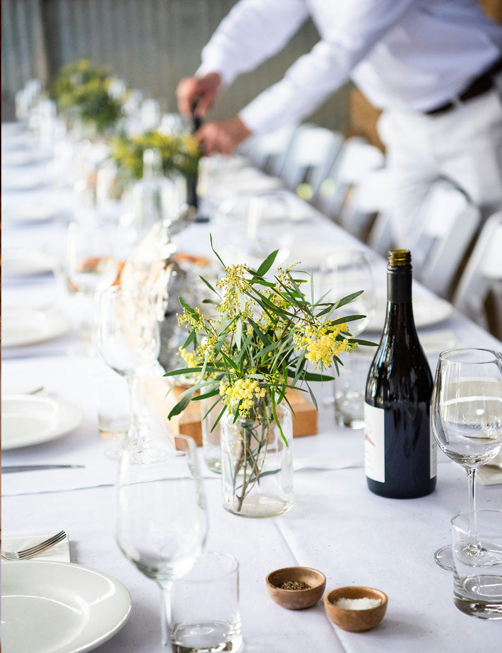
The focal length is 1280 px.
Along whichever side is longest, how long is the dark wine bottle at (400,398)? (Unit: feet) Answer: 1.0 ft.
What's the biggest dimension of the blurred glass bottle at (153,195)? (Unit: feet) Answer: 0.7 ft.
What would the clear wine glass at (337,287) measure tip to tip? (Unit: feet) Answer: 0.8 ft.
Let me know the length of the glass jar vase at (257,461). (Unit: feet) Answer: 0.4 ft.
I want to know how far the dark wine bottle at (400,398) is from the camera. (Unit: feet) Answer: 4.9 ft.
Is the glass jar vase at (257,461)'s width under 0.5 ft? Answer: Yes.
